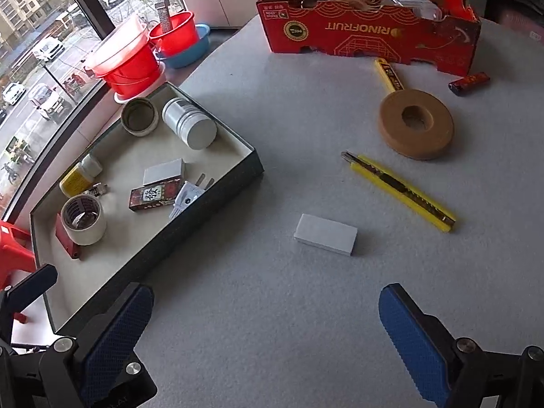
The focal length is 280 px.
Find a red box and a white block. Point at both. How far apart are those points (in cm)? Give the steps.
Red box: pixel (329, 27), depth ≈ 30.6 cm
White block: pixel (331, 235), depth ≈ 22.4 cm
Difference in the image plane ≈ 25.6 cm
Depth difference = 30.6 − 22.4 = 8.2 cm
Total distance = √(difference in the image plane² + depth difference²) = √(25.6² + 8.2²) = 26.9 cm
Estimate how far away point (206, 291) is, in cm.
23.9
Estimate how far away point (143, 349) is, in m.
0.23
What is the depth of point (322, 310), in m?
0.21
